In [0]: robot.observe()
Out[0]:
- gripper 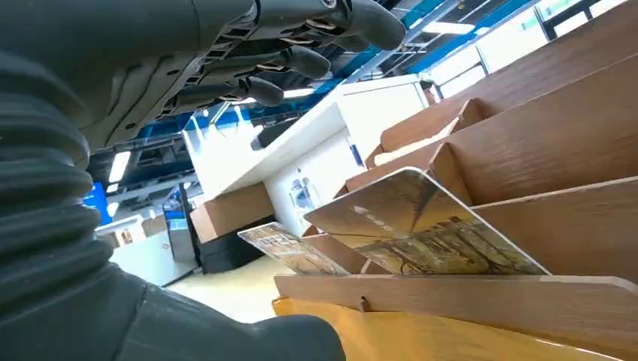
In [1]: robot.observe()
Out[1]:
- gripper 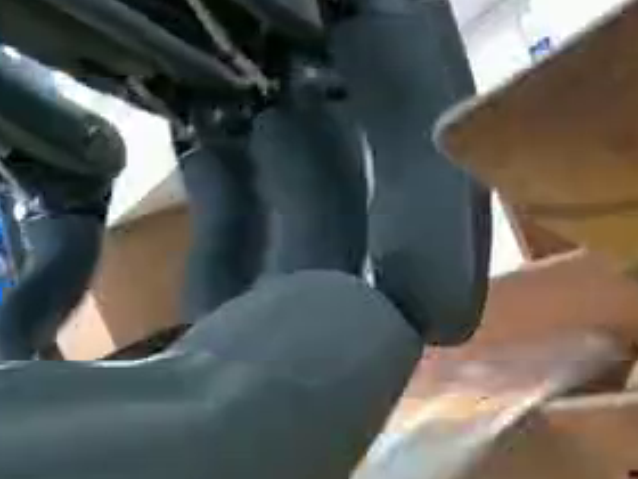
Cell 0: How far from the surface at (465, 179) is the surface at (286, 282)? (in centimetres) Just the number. 12.8
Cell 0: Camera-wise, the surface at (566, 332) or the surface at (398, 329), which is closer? surface at (566, 332)
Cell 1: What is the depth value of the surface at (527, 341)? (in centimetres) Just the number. 16.9
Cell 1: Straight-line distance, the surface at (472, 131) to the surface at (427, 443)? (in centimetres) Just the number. 8.8
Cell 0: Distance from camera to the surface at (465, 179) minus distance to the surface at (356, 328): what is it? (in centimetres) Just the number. 3.9
